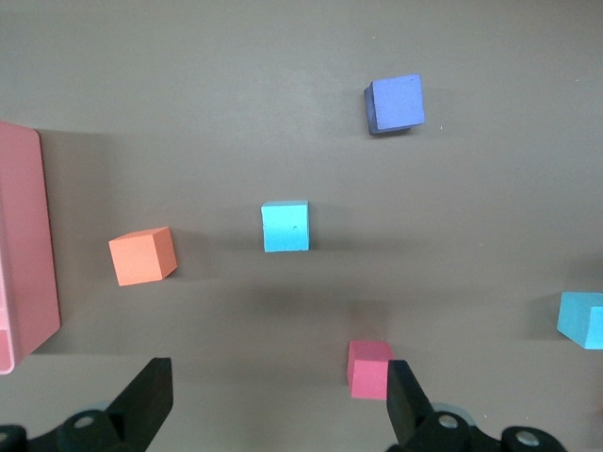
<question>In pixel coordinates with the origin at the top-left and y increasing downward, which has the larger y value: the blue block seen at (394, 99) or the cube seen at (369, 357)?</question>
<answer>The cube</answer>
<question>If you cut the photo in half but wanted to keep the blue block seen at (394, 99), which half would you keep, left or right?</question>
<answer>Right</answer>
